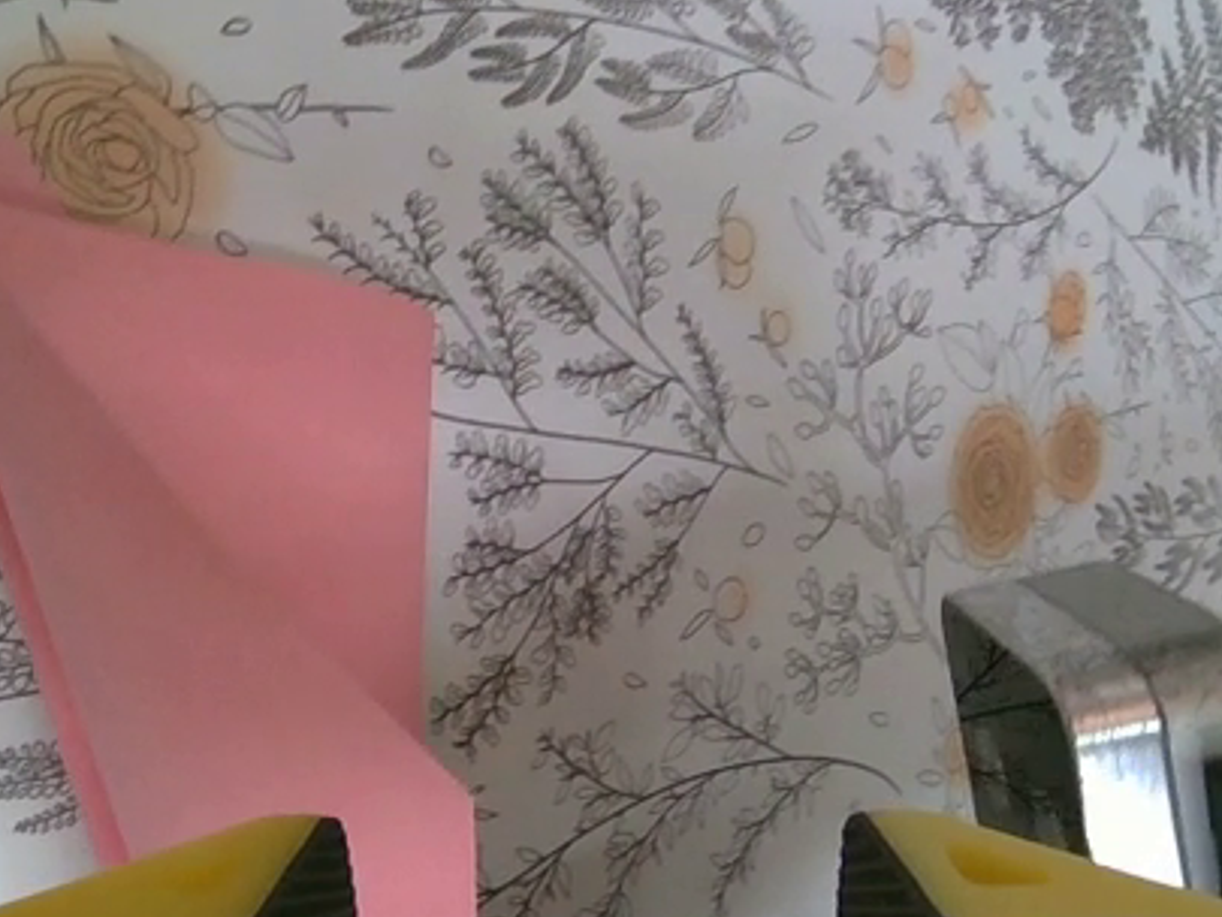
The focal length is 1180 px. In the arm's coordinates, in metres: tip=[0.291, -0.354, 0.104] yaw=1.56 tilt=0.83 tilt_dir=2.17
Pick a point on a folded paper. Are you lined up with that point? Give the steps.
Folded paper: pixel (176, 493)
Going straight down, the gripper lands at: (178, 691)
Gap right in the image ≈ 0.001 m
Gap up in the image ≈ 0.027 m
Image right, in the arm's axes = (cos(yaw), sin(yaw)) = (cos(1.56), sin(1.56)) = (0.011, 1.000)
Image up, in the arm's axes = (-sin(yaw), cos(yaw)) = (-1.000, 0.011)
Move = gap right · image right + gap up · image up = 0.001 · (0.011, 1.000) + 0.027 · (-1.000, 0.011) = (-0.027, 0.001) m
Target = tip + move = (0.291, -0.354) + (-0.027, 0.001) = (0.264, -0.353) m
Length of the move = √((-0.027)² + 0.001²) = 0.027 m
Lined up (within 0.02 m)? 0.027 ≥ 0.02, so no
